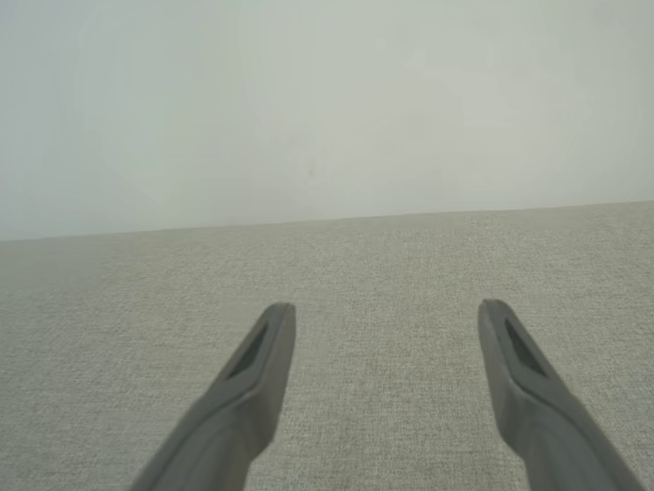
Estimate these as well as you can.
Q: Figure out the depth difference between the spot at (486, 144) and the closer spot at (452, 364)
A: 30.6 cm
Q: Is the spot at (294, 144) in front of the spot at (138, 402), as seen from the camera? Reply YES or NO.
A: NO
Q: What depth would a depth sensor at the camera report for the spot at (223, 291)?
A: 31.5 cm
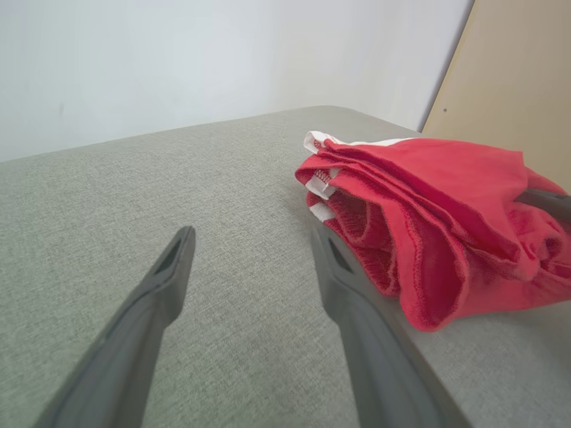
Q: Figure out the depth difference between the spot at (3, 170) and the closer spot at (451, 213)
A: 6.1 cm
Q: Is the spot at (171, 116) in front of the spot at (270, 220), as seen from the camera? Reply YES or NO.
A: NO
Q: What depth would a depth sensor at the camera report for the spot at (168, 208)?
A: 20.6 cm
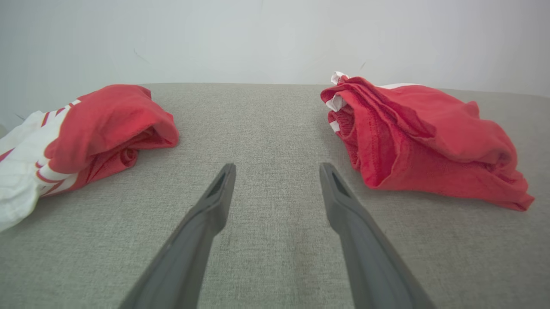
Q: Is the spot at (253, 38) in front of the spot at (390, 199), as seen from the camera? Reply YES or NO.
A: NO
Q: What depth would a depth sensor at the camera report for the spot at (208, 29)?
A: 49.7 cm
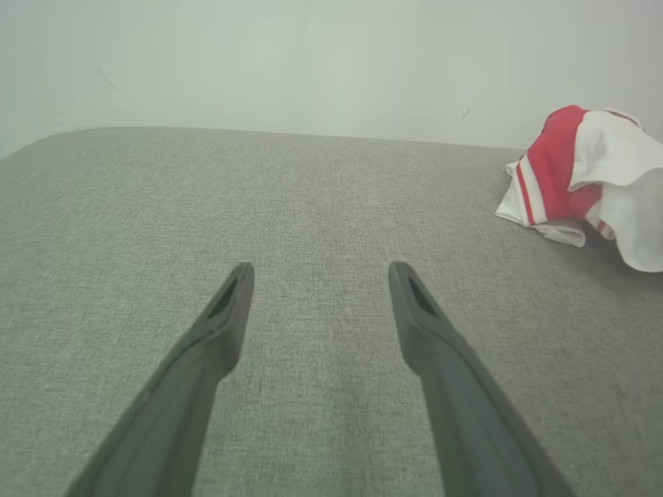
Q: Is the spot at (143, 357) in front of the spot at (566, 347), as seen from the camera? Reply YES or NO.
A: YES
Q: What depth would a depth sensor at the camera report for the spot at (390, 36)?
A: 51.4 cm
